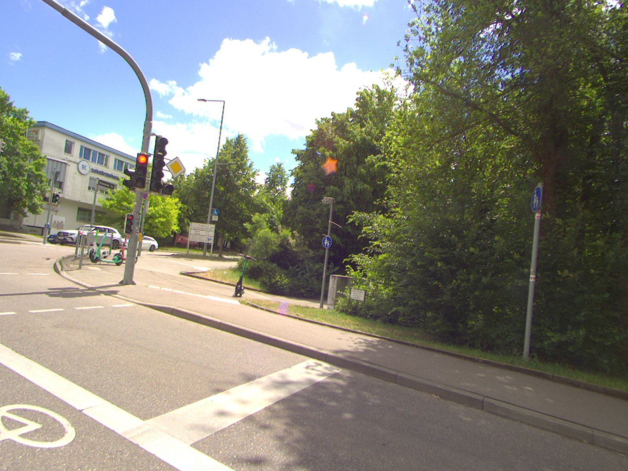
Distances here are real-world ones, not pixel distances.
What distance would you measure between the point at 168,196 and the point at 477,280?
733 cm

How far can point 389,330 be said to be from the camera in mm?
9076

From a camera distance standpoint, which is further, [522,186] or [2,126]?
[2,126]

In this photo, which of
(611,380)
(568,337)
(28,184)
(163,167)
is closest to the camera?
(611,380)

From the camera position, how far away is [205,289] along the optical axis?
38.7 feet

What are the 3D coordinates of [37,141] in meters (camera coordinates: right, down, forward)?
(-27.09, -8.85, 36.64)

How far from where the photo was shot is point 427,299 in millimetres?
8175

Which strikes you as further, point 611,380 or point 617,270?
point 617,270

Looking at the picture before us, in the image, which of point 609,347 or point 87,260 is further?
point 87,260

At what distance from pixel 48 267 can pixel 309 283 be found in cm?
1213

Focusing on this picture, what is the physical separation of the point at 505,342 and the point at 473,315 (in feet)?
3.44

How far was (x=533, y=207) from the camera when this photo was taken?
6.88 meters

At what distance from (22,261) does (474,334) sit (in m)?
12.8

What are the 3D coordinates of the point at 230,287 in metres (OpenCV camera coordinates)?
(-3.55, 2.10, 16.16)

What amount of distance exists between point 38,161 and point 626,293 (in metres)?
39.9

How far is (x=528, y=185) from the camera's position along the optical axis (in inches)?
312

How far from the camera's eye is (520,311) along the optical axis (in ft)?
26.5

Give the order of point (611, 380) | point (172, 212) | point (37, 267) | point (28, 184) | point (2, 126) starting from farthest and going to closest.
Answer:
point (172, 212), point (28, 184), point (2, 126), point (37, 267), point (611, 380)

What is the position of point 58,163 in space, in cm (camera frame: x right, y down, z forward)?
(-2538, -687, 3725)

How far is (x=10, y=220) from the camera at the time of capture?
36.9 m

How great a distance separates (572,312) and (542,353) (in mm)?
1020

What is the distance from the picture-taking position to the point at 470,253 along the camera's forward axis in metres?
8.18

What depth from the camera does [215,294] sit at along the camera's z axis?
1088 cm
